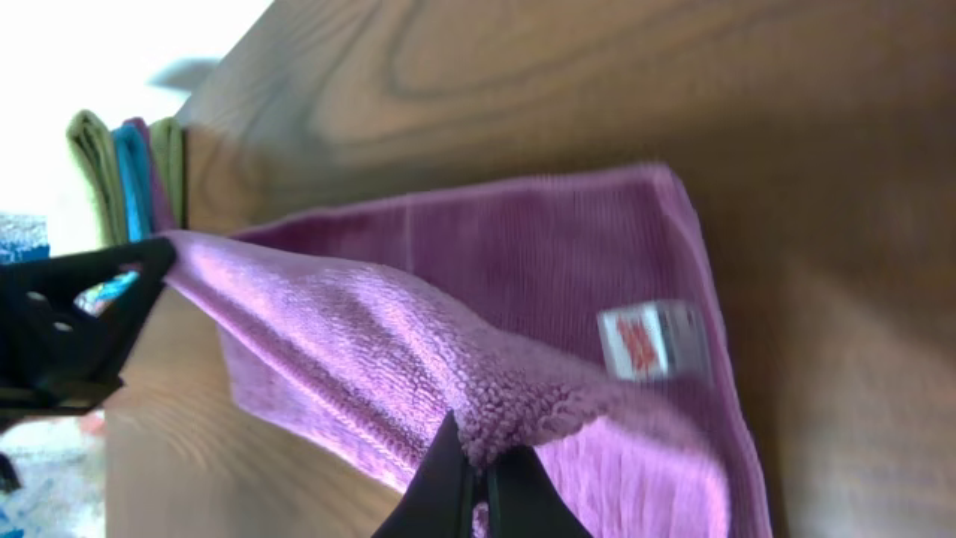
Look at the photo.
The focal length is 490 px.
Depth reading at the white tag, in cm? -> 13.8
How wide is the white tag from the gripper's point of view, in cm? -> 2.9
